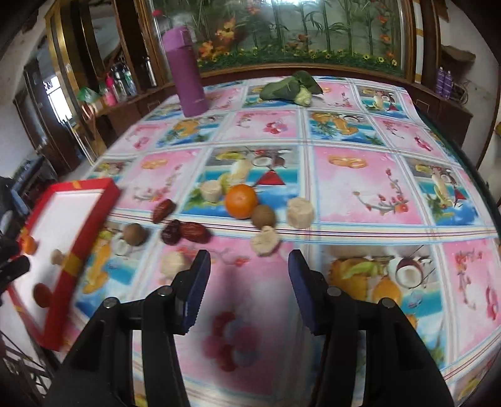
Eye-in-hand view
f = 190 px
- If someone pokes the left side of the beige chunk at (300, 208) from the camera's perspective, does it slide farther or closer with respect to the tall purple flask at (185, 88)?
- farther
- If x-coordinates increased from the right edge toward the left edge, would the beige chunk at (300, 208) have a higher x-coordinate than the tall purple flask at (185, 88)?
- no
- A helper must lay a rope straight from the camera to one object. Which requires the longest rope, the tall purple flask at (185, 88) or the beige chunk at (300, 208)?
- the tall purple flask
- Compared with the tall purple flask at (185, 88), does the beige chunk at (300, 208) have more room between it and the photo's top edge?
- yes
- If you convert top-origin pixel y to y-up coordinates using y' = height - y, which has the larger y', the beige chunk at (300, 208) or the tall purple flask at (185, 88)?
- the tall purple flask
